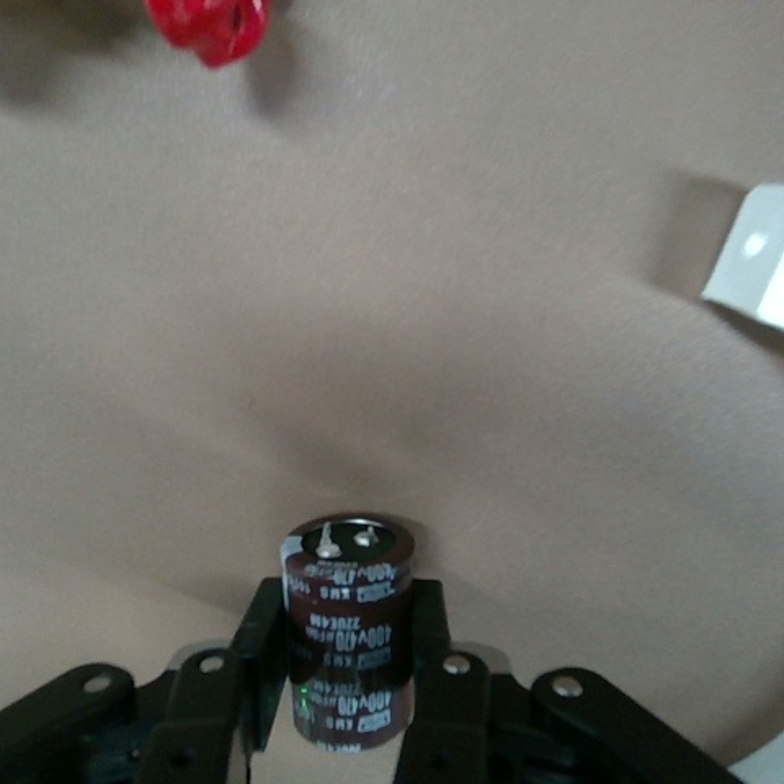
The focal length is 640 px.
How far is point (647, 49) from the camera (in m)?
0.132
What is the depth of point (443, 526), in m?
0.162
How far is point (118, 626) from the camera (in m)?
0.171
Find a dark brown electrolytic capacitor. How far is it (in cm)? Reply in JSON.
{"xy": [345, 645], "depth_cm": 13.6}
